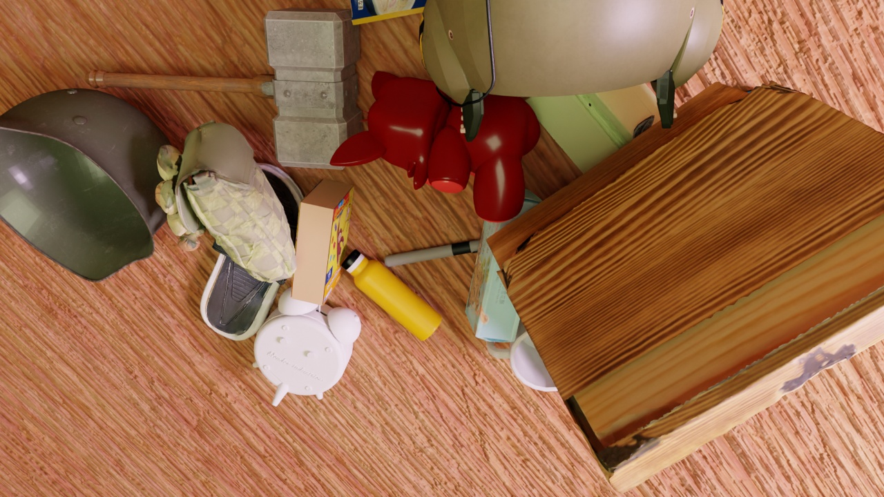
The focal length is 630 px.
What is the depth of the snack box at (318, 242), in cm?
77.3
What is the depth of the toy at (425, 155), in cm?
67.2
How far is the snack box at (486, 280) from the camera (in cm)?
74.4
